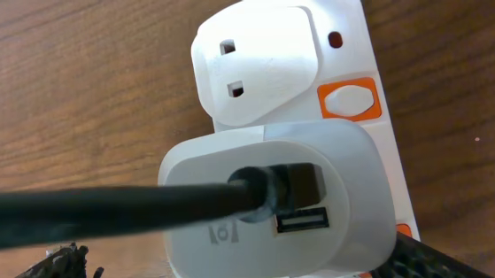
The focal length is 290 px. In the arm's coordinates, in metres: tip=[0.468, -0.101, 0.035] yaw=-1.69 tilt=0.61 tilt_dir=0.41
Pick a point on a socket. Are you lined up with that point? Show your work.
Socket: at (354, 60)
Spot straight below the gripper: (212, 263)
Gap right in the picture ≈ 0.048 m
Gap up in the picture ≈ 0.072 m
Picture right, in the arm's axes = (cos(yaw), sin(yaw)) = (cos(-1.69), sin(-1.69)) = (-0.119, -0.993)
Picture up, in the arm's axes = (-sin(yaw), cos(yaw)) = (0.993, -0.119)
Move = gap right × picture right + gap up × picture up = 0.048 × (-0.119, -0.993) + 0.072 × (0.993, -0.119) = (0.066, -0.056) m
New position = tip + move = (0.468, -0.101) + (0.066, -0.056) = (0.534, -0.157) m
Length of the move = √(0.066² + (-0.056)²) = 0.087 m
Lined up (within 0.02 m)? 0.087 ≥ 0.02, so no
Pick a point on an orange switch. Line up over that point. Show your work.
Orange switch: at (347, 97)
Spot straight below the gripper: (212, 263)
Gap right in the picture ≈ 0.044 m
Gap up in the picture ≈ 0.058 m
Picture right, in the arm's axes = (cos(yaw), sin(yaw)) = (cos(-1.69), sin(-1.69)) = (-0.119, -0.993)
Picture up, in the arm's axes = (-sin(yaw), cos(yaw)) = (0.993, -0.119)
Move = gap right × picture right + gap up × picture up = 0.044 × (-0.119, -0.993) + 0.058 × (0.993, -0.119) = (0.052, -0.051) m
New position = tip + move = (0.468, -0.101) + (0.052, -0.051) = (0.520, -0.152) m
Length of the move = √(0.052² + (-0.051)²) = 0.073 m
Lined up before moving (within 0.02 m)? 0.073 ≥ 0.02, so no
